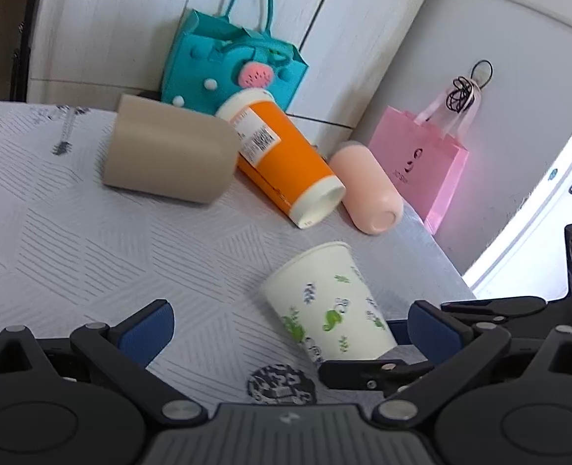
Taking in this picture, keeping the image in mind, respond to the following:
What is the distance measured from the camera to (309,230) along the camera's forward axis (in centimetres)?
36.0

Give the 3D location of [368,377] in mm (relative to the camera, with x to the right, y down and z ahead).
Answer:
(44, 78, 185)

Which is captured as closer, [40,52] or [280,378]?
[280,378]

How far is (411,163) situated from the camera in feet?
3.161

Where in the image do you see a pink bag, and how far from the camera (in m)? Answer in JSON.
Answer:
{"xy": [425, 164], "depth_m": 0.914}

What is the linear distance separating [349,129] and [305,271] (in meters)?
1.112

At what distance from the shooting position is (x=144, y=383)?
0.068 metres

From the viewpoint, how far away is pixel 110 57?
2.426 feet

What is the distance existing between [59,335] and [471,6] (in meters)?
1.200

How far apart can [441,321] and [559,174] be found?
2.802 feet

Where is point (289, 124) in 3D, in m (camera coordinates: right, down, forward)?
(0.003, -0.106, 0.353)

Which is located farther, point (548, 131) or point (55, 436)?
point (548, 131)

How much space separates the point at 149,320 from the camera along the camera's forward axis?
11.5 cm

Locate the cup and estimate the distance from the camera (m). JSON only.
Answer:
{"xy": [326, 302], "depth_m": 0.224}

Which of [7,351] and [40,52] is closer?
[7,351]

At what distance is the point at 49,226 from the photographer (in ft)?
0.743

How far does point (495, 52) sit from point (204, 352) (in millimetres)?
1008

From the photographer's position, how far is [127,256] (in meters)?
0.243

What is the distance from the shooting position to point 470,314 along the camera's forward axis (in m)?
0.225
